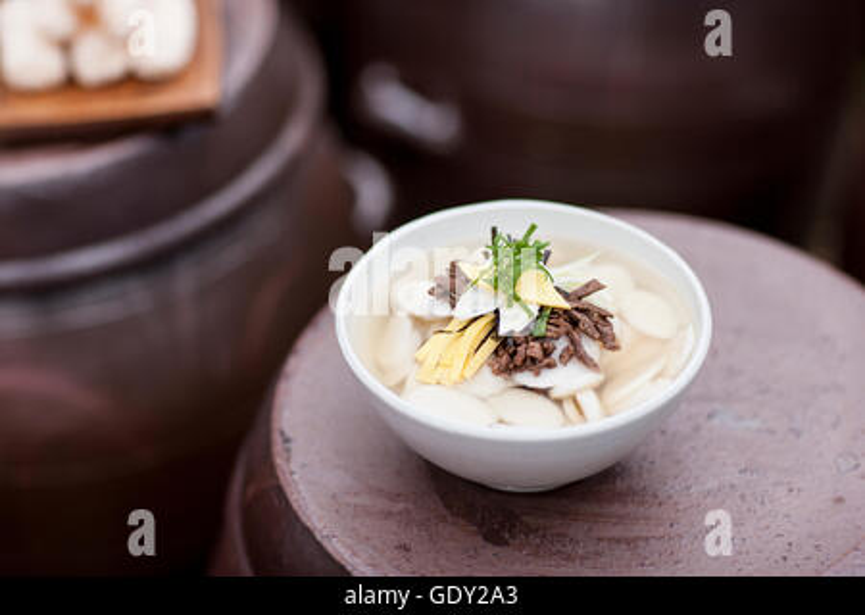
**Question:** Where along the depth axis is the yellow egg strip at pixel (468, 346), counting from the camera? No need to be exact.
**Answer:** Approximately 74 centimetres

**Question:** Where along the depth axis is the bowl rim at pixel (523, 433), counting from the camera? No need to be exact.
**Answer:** Approximately 70 centimetres

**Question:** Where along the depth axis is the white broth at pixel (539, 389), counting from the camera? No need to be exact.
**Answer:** Approximately 74 centimetres

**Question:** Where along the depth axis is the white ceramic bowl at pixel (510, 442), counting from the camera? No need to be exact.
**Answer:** Approximately 70 centimetres

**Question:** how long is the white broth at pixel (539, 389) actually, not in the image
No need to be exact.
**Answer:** Approximately 15 centimetres

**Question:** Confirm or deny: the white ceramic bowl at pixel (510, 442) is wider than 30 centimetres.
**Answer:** No

